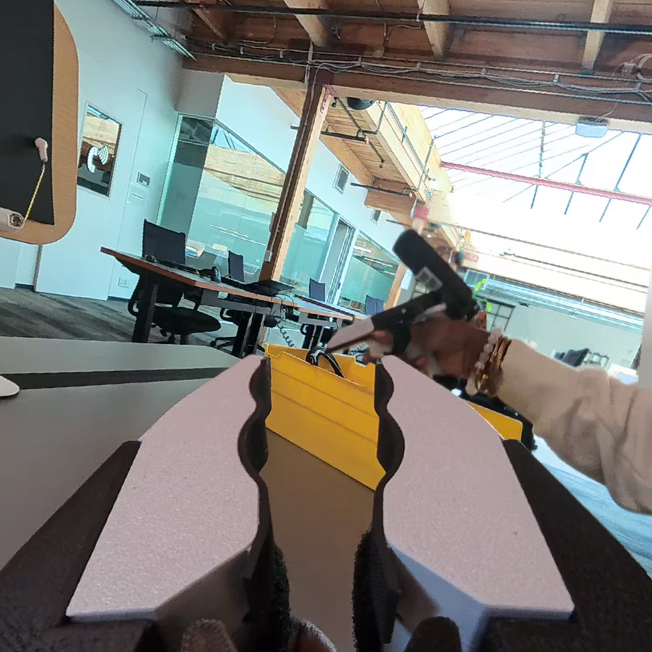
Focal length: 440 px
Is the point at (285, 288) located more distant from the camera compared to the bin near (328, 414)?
Yep.
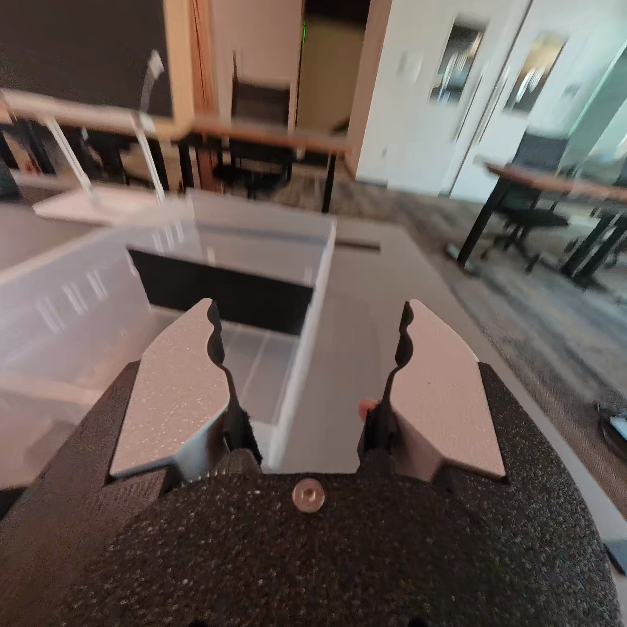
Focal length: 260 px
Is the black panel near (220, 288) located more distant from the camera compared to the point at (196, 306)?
Yep.
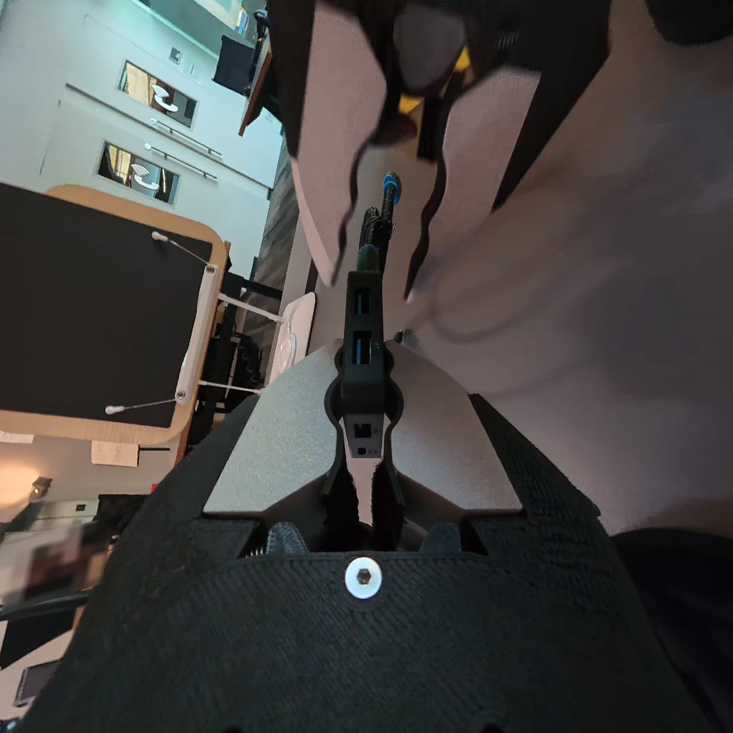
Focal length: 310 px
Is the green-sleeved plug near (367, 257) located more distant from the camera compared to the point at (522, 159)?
Yep.
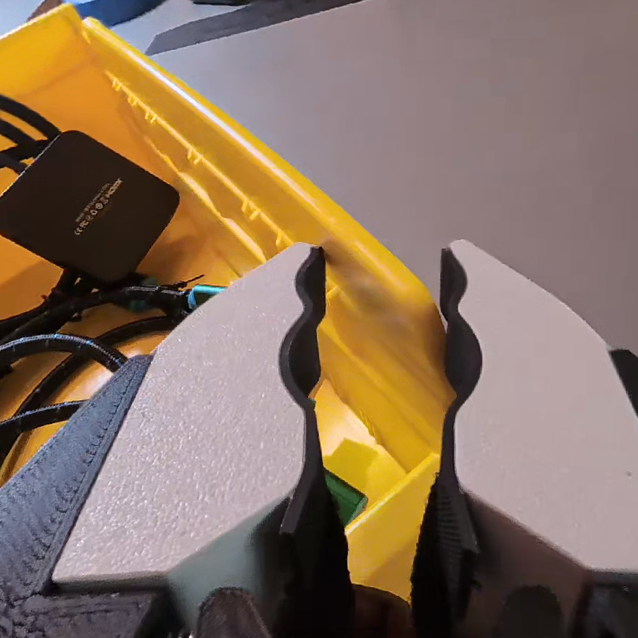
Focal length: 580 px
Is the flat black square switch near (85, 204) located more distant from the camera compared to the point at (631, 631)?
Yep.
